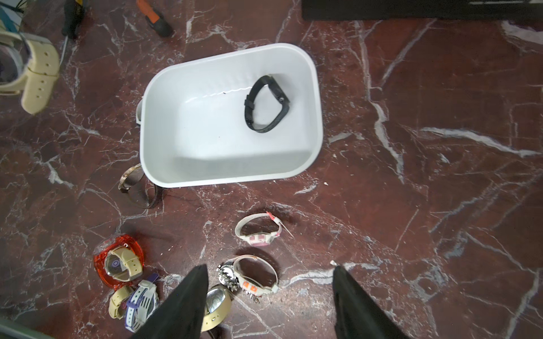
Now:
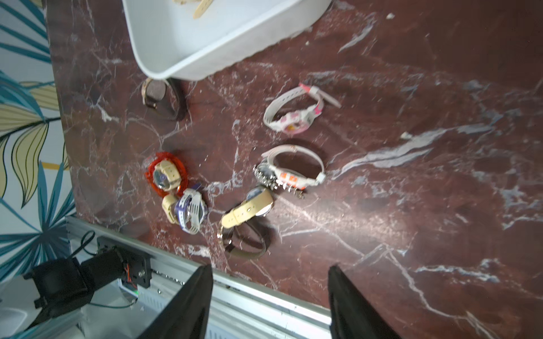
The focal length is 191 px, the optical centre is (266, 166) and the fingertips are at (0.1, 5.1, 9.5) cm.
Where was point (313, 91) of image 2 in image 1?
[276, 220]
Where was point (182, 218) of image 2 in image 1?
[131, 315]
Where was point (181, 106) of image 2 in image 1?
[158, 197]
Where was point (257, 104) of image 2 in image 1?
[230, 212]
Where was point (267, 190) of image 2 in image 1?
[227, 291]
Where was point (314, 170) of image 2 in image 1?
[269, 277]
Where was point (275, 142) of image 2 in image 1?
[240, 248]
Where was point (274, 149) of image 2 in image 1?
[239, 257]
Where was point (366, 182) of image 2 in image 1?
[307, 294]
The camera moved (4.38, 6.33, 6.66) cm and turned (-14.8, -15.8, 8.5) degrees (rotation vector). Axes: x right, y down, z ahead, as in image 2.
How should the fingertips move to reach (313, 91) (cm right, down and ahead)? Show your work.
Match in image 1: (276, 220)
Lens distortion: small, but non-square pixels can throw off triangulation
Estimated depth ≈ 18.8 cm
Right of the camera ≈ 4.6 cm
Down from the camera ≈ -6.9 cm
Offset = (right, down, depth) − fingertips = (4.6, -6.9, 18.8) − (0.1, 5.1, 9.5) = (4.5, -12.0, 9.3) cm
Is that point where the fingertips would close? no
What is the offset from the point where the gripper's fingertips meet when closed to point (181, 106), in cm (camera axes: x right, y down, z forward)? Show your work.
Match in image 1: (158, 197)
Lens distortion: small, but non-square pixels can throw off triangulation
Estimated depth ≈ 28.4 cm
Right of the camera ≈ -12.6 cm
Down from the camera ≈ -8.3 cm
Offset = (right, down, depth) − fingertips = (-12.6, -8.3, 28.4) − (0.1, 5.1, 9.5) = (-12.7, -13.4, 18.9) cm
Is that point where the fingertips would close? no
